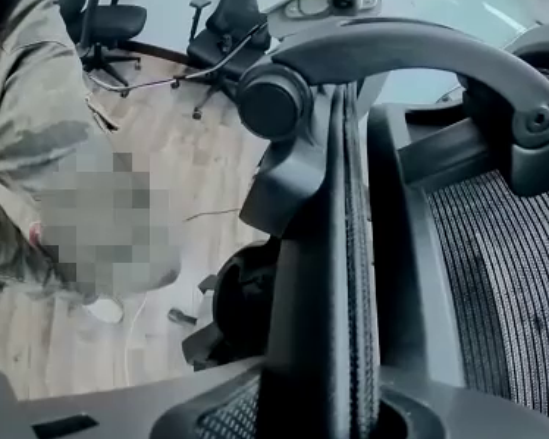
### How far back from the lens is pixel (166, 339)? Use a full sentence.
From the look of it, pixel (166, 339) is 0.85 metres from the camera.

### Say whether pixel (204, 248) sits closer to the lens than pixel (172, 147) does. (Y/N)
Y

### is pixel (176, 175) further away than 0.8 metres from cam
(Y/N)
Y

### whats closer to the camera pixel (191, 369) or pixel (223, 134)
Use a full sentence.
Looking at pixel (191, 369) and pixel (223, 134), what sits nearer the lens is pixel (191, 369).

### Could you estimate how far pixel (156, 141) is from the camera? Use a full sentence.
In this image, the depth of pixel (156, 141) is roughly 1.33 metres.

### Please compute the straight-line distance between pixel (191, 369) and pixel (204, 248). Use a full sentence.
A straight line from pixel (191, 369) to pixel (204, 248) would be 0.58 metres long.

